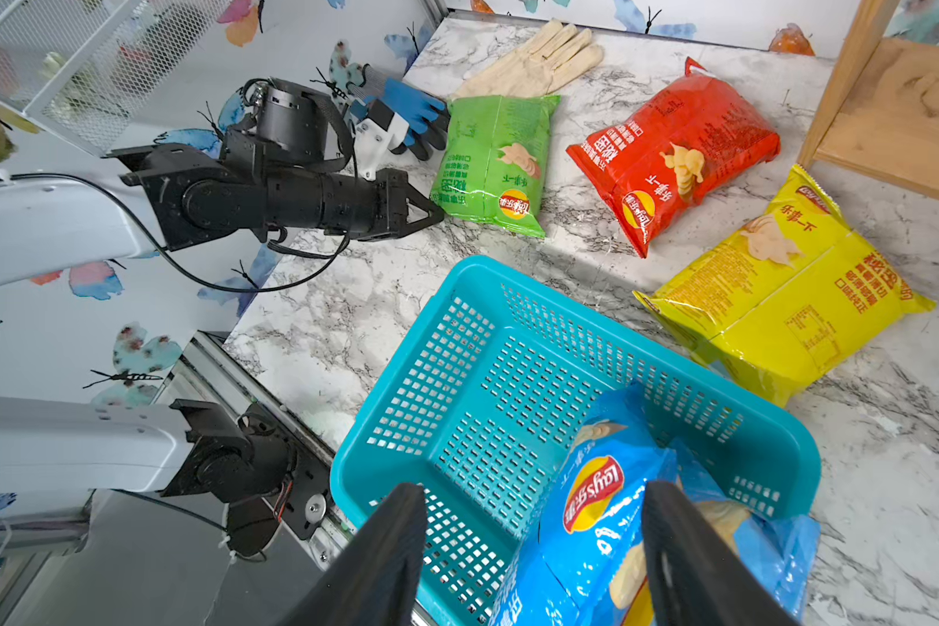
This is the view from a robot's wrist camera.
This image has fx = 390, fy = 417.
**Question:** What's the lateral misalignment of the green chip bag located at x=487, y=189 relative to the jaws in centimetres?
**Answer:** left 4.9

**Question:** What is the current distance between the fingertips and the yellow bag located at x=788, y=297 in centimetres? Just the number.
**Answer:** 34.6

**Question:** Distance from the jaw tips to the red bag located at x=695, y=136 along the approach axis in centimetres? Just the number.
**Answer:** 39.0

**Question:** What's the sideways correction so the jaws line up with the teal basket located at x=503, y=365 in centimetres?
**Answer:** left 2.7

**Question:** Give me the in-plane correction for aiming the gripper at the red bag located at x=695, y=136. Answer in centimetres.
**Answer:** right 18.6 / up 3.5

**Question:** Along the direction of approach, how far does the teal basket located at x=503, y=365 lie ahead of the tips in centimetres? Just the number.
**Answer:** 31.9

